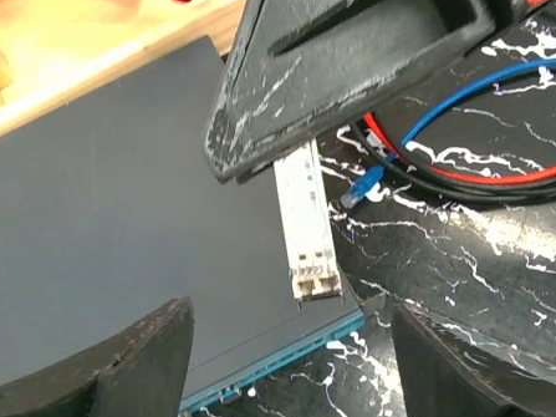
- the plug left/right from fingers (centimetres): right: 0.4
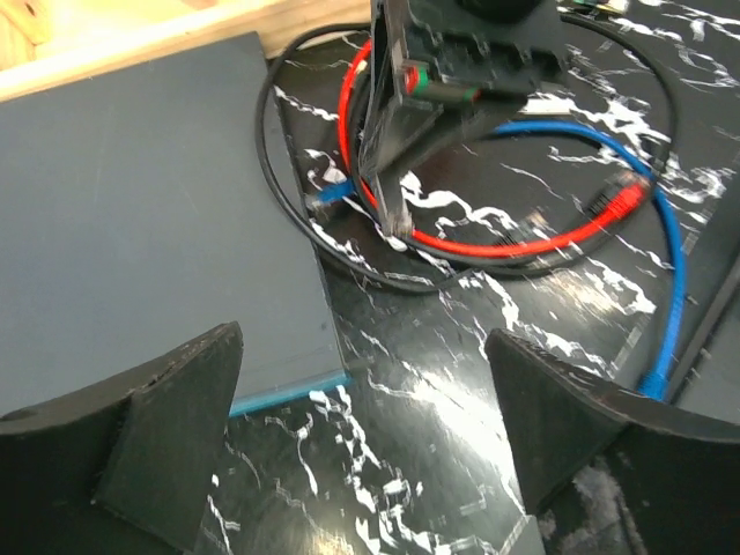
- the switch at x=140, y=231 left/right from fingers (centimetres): left: 16.3
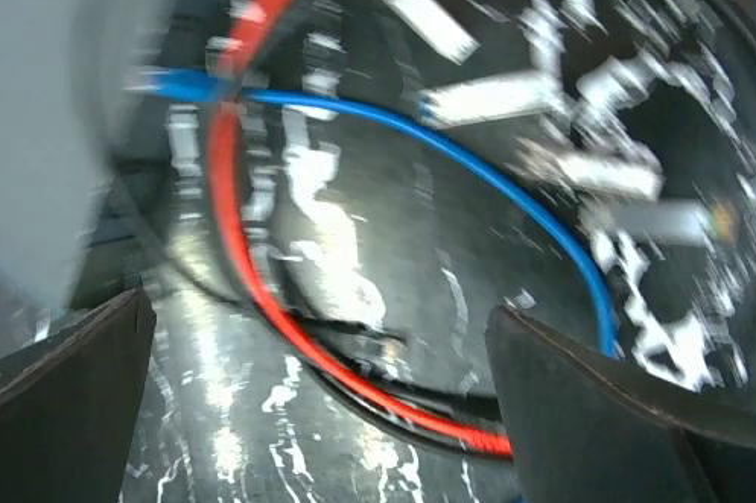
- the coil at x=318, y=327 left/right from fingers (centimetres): right: 0.1
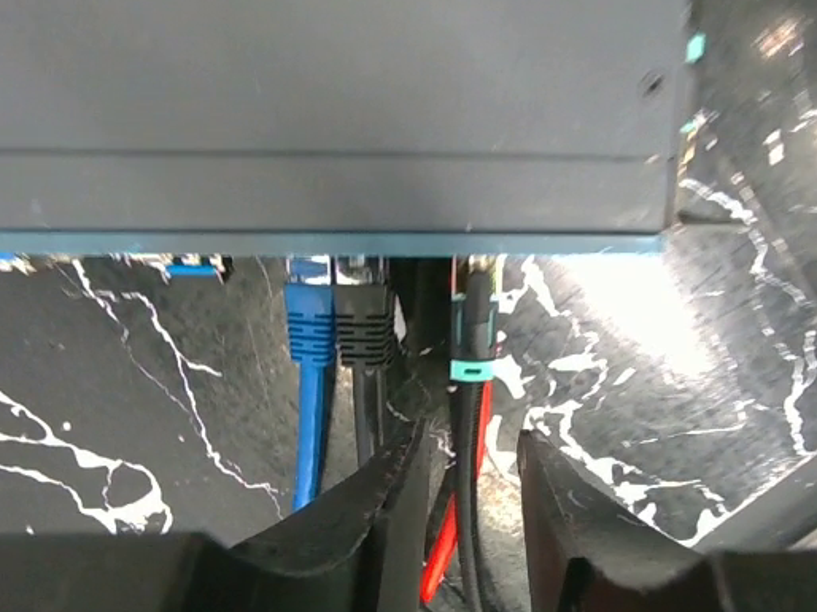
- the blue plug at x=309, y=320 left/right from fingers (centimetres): left: 4.4
